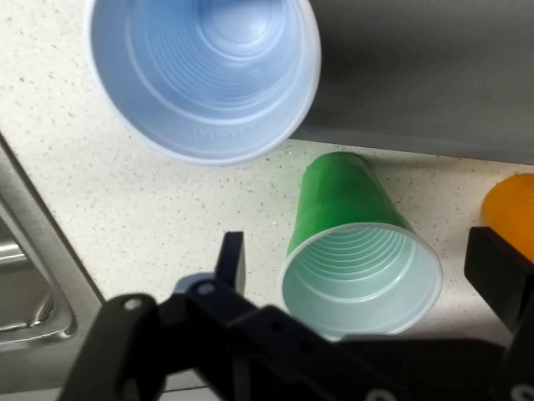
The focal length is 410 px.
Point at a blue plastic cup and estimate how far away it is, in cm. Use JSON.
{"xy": [205, 64], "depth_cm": 24.8}
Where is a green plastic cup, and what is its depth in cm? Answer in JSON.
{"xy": [361, 276], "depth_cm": 28.8}
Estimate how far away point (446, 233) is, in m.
0.36
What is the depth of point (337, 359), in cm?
7.9
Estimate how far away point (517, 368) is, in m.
0.07
